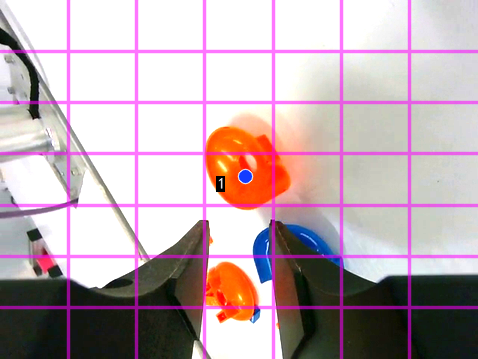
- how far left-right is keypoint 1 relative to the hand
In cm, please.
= right by 0.4
